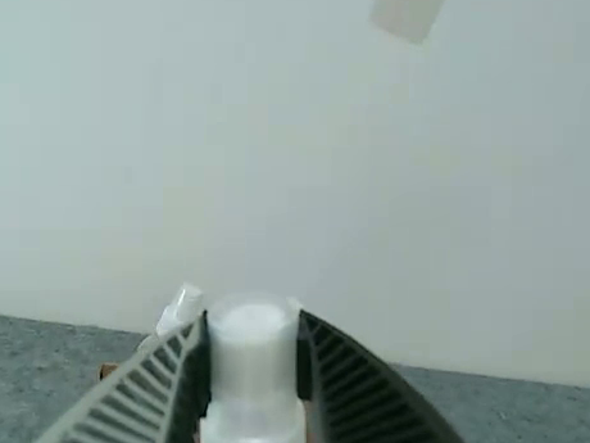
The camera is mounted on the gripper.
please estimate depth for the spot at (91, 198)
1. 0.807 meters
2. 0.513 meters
2. 0.513 meters
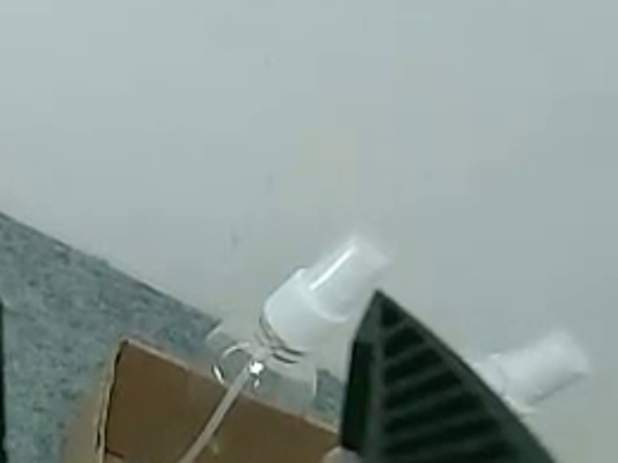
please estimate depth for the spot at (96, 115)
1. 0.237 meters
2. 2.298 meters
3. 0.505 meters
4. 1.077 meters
3. 0.505 meters
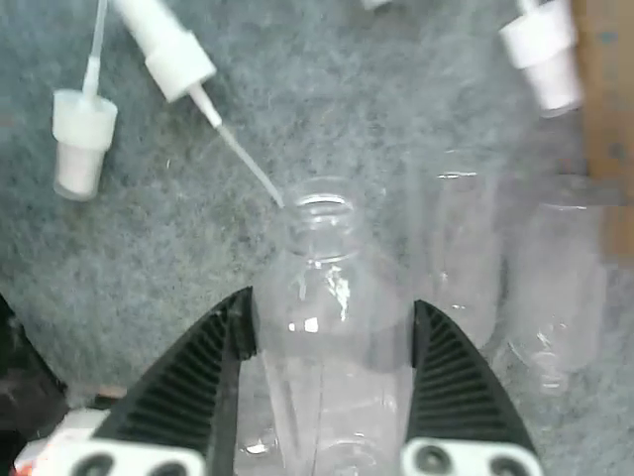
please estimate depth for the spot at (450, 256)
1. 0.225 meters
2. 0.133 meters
1. 0.225 meters
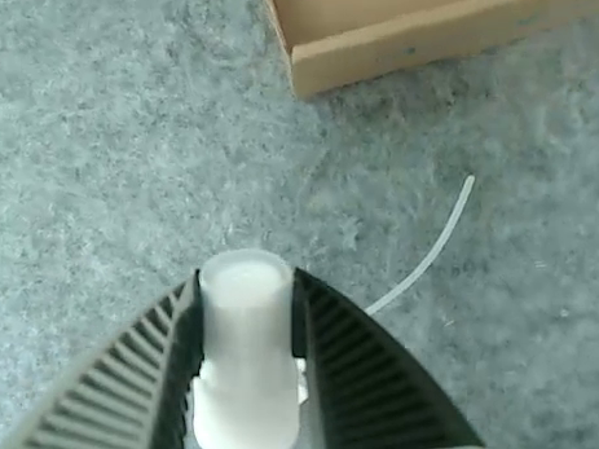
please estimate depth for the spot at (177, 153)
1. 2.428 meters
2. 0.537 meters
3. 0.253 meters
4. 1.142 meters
3. 0.253 meters
